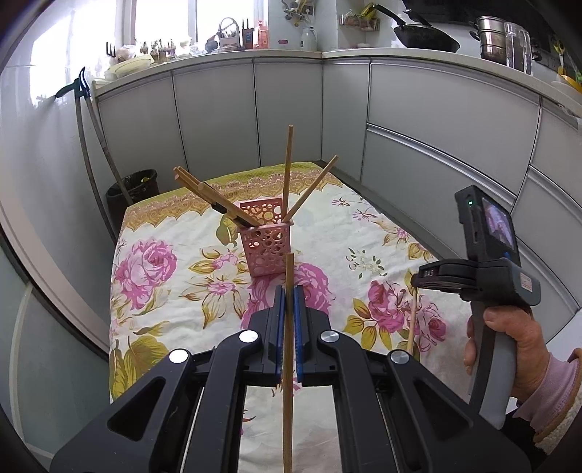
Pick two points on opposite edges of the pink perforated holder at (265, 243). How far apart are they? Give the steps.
Real size ~ 12.0 cm
Edges: (261, 199), (270, 274)
Apparent size = sqrt((270 - 261)**2 + (274 - 199)**2) = 76 px
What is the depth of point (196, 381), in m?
0.060
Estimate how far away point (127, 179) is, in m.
0.844
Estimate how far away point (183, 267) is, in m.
0.370
